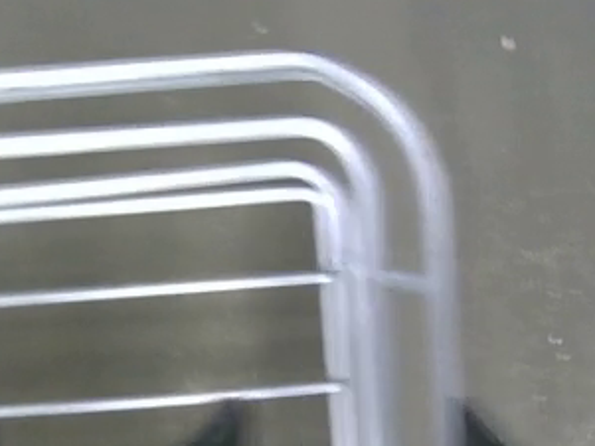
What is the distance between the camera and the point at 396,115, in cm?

21.7 centimetres or so.

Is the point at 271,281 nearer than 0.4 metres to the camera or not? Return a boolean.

true

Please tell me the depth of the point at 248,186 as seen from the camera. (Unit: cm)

Approximately 22.1 centimetres.

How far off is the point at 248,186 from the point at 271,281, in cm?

Best guess: 2.7 centimetres.

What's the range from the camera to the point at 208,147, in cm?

Depth: 22.1 centimetres.

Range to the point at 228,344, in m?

0.222 metres, roughly.

